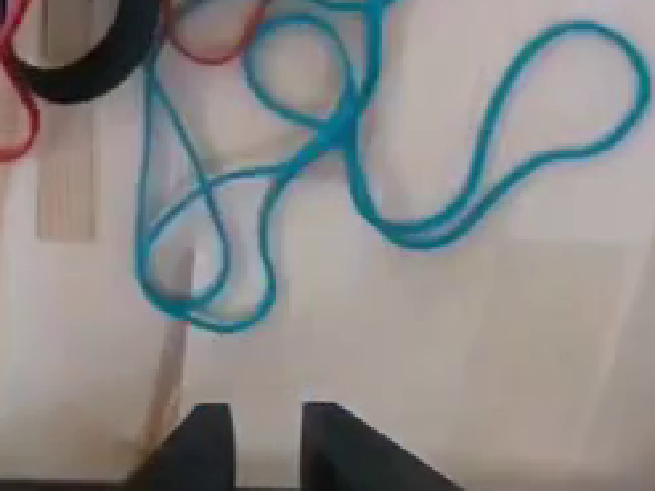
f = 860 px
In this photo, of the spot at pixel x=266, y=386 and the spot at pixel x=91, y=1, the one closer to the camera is the spot at pixel x=91, y=1.
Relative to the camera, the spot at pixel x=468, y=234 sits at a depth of 25.6 centimetres.
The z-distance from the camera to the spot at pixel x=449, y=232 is 25.5 centimetres.
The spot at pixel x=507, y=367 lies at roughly 27.8 centimetres from the camera.
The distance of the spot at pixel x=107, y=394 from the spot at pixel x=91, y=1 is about 11.6 centimetres.
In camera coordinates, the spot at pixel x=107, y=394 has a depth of 25.5 centimetres.
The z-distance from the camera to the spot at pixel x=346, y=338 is 26.3 centimetres.
